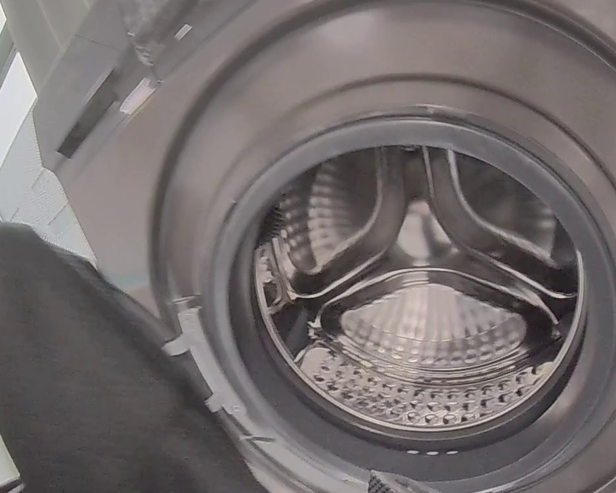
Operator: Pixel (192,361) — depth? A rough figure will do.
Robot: ~13 inches
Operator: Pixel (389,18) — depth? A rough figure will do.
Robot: ~7 inches
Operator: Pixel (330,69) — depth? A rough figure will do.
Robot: ~8 inches
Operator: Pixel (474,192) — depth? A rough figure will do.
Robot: ~18 inches
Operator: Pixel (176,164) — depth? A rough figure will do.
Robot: ~10 inches
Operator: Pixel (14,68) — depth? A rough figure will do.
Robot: ~51 inches
